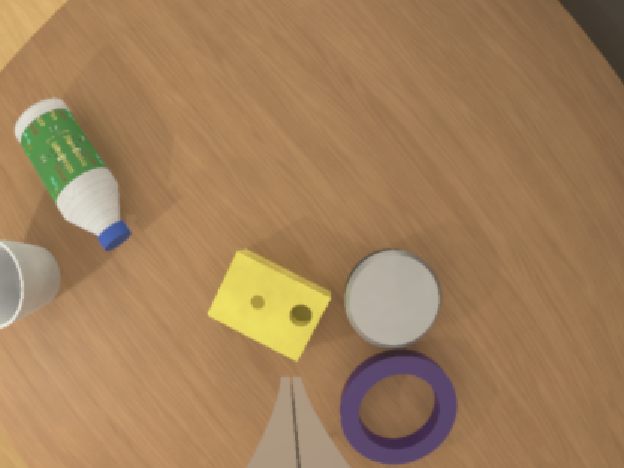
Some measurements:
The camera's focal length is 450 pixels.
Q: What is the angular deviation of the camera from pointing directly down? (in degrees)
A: 3°.
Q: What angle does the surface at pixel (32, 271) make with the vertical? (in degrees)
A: 7°.
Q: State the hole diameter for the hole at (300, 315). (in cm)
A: 1.9 cm.
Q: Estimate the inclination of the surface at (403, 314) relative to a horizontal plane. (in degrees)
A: 0°.
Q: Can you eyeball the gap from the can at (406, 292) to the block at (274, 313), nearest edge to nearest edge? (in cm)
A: 1.2 cm.
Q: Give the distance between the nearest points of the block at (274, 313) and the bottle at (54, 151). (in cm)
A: 10.0 cm.
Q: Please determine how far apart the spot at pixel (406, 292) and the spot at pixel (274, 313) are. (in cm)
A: 11.2 cm.
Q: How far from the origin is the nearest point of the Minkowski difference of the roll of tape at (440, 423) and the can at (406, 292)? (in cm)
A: 1.0 cm.
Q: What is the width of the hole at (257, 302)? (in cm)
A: 1.2 cm.
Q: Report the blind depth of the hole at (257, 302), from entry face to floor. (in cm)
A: 0.6 cm.
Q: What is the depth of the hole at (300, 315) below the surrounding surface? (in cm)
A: 2.1 cm.
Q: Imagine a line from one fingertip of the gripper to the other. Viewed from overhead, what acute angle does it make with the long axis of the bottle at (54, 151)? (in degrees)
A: 51°.
